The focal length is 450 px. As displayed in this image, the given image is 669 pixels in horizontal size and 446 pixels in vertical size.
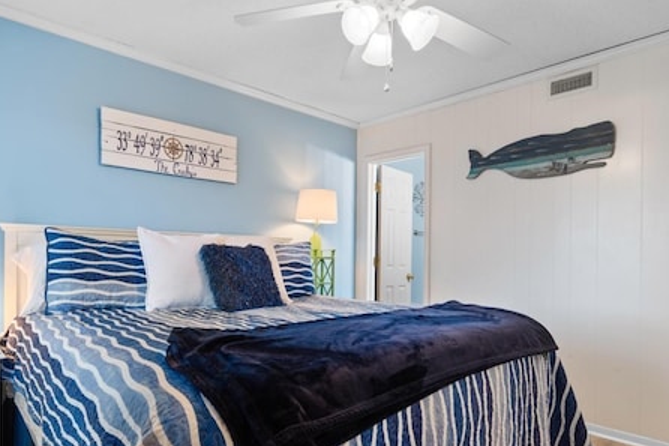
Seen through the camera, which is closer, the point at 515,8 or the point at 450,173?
the point at 515,8

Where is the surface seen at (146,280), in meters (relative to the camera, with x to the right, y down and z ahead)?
(-1.02, 0.31, 2.32)

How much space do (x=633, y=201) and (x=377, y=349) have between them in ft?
7.50

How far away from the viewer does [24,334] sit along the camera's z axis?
6.08 feet

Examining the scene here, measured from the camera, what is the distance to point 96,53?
106 inches

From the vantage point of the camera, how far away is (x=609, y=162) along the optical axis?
2.92 m

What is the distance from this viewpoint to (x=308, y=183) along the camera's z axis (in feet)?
13.1

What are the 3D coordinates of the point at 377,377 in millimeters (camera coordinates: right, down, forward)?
(112, 418, 1194)

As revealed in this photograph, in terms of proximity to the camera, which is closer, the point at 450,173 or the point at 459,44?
the point at 459,44

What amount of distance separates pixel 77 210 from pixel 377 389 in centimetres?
223

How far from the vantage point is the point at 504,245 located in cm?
336

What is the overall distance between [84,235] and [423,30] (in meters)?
2.06

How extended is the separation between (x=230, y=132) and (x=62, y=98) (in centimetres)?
118

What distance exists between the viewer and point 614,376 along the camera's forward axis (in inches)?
110

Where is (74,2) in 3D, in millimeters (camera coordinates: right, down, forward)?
(-1371, -1155, 2298)

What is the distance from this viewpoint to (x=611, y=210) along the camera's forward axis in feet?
9.48

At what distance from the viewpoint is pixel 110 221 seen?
2706 millimetres

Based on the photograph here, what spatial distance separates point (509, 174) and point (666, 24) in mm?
1161

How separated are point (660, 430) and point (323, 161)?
3.02 meters

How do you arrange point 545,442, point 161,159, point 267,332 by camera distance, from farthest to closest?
point 161,159
point 545,442
point 267,332

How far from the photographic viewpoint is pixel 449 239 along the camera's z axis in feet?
12.0

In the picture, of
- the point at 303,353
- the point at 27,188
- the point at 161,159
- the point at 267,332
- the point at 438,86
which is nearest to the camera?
the point at 303,353

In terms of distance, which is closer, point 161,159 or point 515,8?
point 515,8
